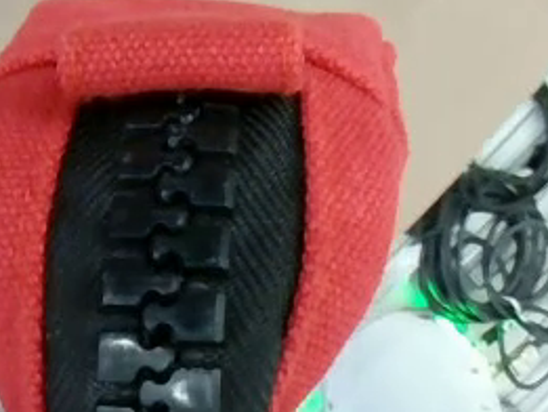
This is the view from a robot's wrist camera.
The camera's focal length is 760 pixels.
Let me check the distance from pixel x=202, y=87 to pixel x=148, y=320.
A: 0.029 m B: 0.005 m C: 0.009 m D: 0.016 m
A
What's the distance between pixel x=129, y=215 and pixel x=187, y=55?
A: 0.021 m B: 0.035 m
A
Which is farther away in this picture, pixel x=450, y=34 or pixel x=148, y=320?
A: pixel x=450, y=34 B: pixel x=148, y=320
A
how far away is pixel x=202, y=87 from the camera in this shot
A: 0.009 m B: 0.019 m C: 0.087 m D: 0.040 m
C
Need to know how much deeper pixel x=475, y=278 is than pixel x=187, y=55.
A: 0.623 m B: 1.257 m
A
